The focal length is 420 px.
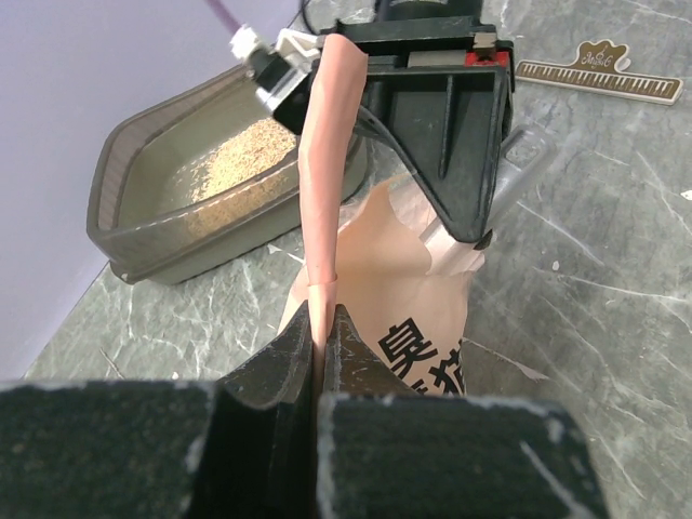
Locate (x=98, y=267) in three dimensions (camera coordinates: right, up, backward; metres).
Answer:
(-0.379, -0.008, -0.648)

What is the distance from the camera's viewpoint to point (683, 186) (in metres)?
0.32

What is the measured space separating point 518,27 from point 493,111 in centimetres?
36.7

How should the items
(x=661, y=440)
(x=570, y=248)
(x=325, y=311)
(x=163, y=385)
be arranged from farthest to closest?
(x=570, y=248), (x=661, y=440), (x=325, y=311), (x=163, y=385)

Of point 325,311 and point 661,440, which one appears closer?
point 325,311

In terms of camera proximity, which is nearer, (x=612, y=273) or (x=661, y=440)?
(x=661, y=440)

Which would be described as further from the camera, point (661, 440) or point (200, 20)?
point (200, 20)

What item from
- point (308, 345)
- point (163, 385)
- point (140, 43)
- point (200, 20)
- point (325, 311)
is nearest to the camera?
point (163, 385)

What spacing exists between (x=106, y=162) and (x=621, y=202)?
0.57 meters

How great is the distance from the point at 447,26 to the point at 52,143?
0.58m

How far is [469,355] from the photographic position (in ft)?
1.09

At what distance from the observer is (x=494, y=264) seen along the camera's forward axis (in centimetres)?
35.8

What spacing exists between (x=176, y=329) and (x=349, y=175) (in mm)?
274

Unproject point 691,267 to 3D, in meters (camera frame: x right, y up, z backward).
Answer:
(0.241, -0.004, -0.290)

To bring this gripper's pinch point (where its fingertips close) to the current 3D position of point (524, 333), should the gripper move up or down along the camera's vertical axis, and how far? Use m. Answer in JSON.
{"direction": "down", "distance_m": 0.037}

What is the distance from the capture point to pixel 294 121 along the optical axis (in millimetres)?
292

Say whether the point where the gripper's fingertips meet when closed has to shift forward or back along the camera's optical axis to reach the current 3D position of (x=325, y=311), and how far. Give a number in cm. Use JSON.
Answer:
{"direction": "back", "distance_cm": 2.5}

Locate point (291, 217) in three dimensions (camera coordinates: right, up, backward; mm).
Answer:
(-57, 48, -456)

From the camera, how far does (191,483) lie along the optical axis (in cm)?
3.3

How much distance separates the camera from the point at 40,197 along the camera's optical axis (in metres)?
0.58

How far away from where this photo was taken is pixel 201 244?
45.6cm

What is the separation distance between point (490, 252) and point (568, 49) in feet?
0.80

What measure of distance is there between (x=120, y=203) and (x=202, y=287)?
0.573 feet

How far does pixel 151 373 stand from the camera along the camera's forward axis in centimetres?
48.6

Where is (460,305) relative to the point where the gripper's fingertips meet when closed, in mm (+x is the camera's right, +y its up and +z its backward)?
(61, -3, -53)

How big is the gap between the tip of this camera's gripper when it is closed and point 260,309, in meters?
0.32

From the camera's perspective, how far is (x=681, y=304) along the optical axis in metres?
0.28
